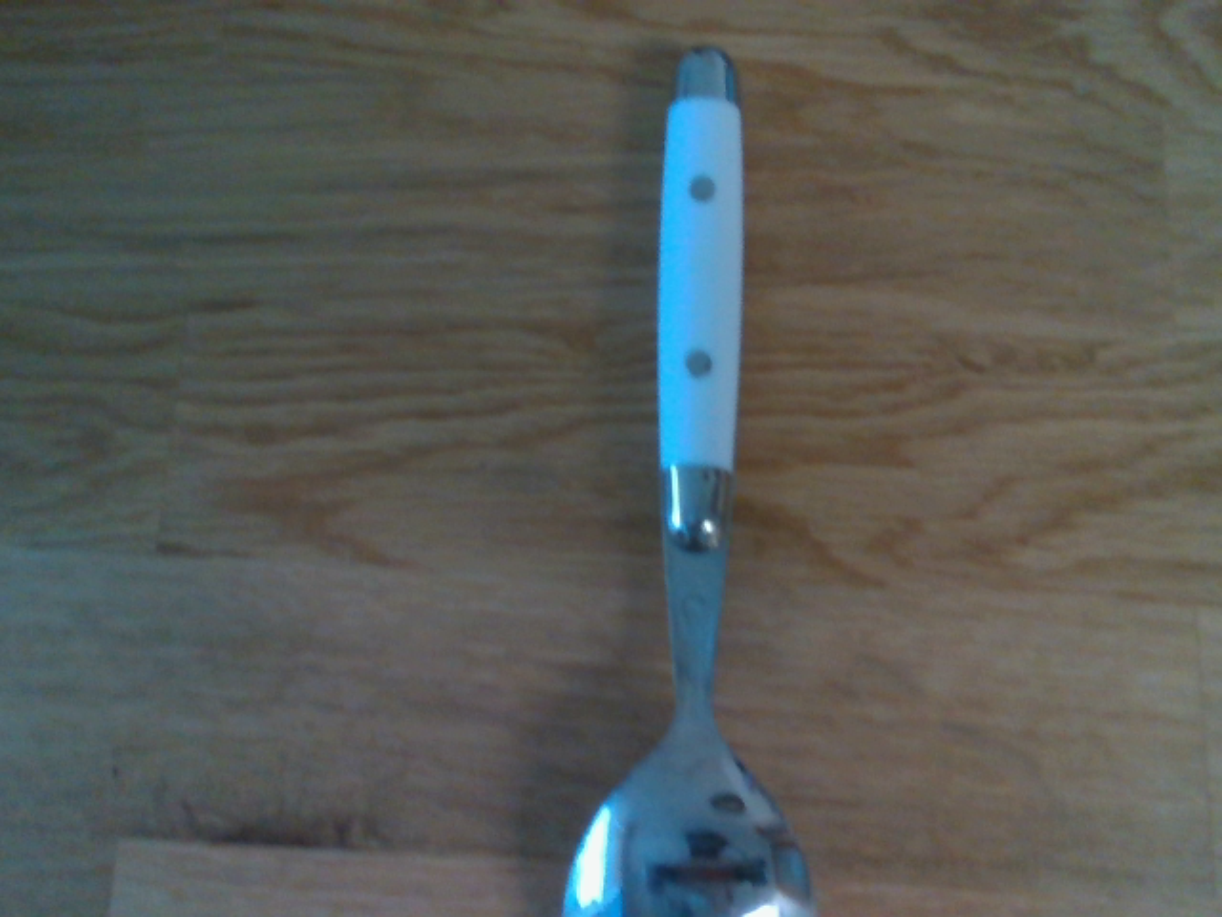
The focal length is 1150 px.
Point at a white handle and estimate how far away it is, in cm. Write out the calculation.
Location: (701, 172)
Opposite edges: (697, 464), (704, 97)
Size in the image = √((704 - 697)² + (464 - 97)²) = 367 px
True size ≈ 7.3 cm
Distance = focal length × true size / size in the image = 1150 × 7.3 / 367 = 22.9 cm
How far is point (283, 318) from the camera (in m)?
0.232
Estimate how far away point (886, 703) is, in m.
0.212
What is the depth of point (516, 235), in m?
0.236
